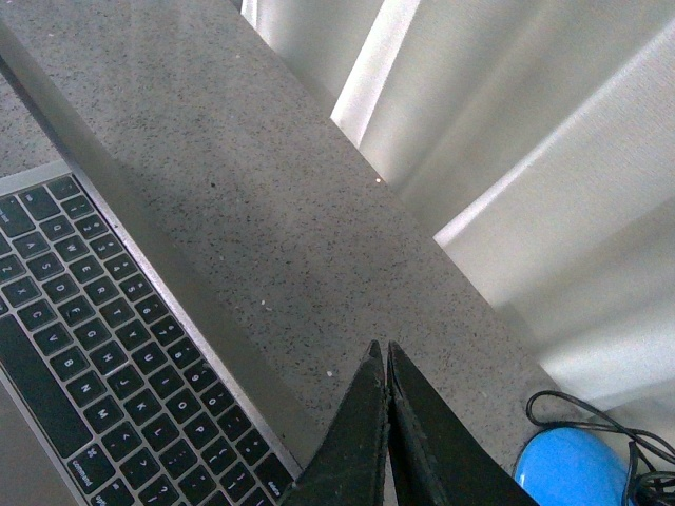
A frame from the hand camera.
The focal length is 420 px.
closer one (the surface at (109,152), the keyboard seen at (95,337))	The keyboard seen at (95,337).
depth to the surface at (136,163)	340 millimeters.
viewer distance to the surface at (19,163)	305 millimeters.
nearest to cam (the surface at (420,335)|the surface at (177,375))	The surface at (177,375).
